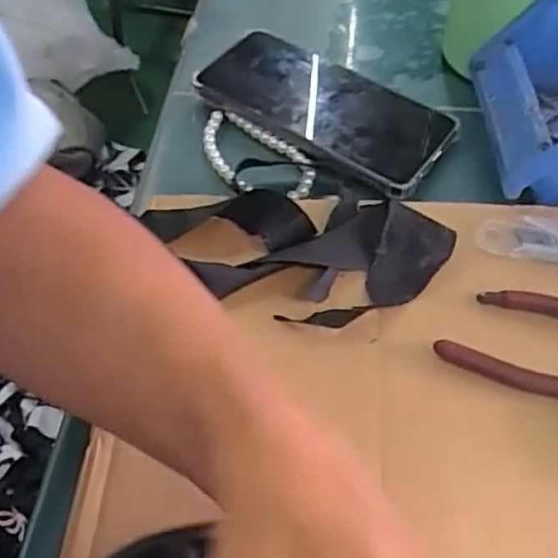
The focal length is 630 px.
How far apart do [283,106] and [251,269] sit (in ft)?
0.43

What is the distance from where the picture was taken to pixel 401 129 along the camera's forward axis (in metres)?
0.40

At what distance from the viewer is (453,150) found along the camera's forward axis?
0.40m

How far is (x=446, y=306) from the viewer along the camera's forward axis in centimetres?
32.1

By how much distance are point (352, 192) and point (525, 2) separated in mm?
174

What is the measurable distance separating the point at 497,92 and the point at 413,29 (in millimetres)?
138

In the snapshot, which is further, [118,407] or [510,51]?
[510,51]

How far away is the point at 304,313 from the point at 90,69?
152.0 centimetres

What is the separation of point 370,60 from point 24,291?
1.176ft

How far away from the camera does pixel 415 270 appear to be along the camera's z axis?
327 millimetres

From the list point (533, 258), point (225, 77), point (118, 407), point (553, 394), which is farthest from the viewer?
point (225, 77)

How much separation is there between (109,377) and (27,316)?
37 millimetres

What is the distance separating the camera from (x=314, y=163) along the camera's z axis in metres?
0.39

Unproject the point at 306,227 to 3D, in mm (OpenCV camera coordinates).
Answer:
(14, -27, 334)

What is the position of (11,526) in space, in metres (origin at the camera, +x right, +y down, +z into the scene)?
(-0.180, 0.167, 0.427)

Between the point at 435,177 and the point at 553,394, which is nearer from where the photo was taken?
the point at 553,394

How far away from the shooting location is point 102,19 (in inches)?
77.72

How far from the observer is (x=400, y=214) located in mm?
338

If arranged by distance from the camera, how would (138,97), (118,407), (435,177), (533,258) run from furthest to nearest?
(138,97) → (435,177) → (533,258) → (118,407)

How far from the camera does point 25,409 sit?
1072mm

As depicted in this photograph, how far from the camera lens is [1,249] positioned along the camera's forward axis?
21.8 cm

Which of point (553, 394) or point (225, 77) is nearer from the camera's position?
point (553, 394)

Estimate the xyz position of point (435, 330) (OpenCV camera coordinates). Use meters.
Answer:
(0.079, 0.026, 0.316)
